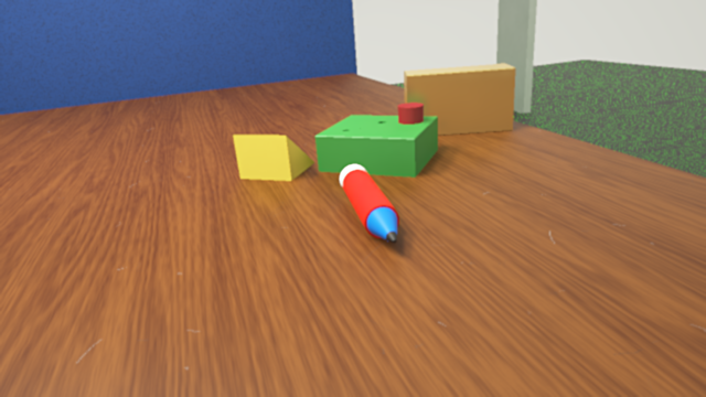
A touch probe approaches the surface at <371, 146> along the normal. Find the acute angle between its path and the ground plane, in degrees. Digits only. 0
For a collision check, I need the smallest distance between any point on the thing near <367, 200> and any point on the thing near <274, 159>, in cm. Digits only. 4.8
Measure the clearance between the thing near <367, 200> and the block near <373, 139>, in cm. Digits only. 2.8
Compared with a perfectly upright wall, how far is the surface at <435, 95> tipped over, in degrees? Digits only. 0
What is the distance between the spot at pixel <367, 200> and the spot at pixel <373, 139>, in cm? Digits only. 8.9
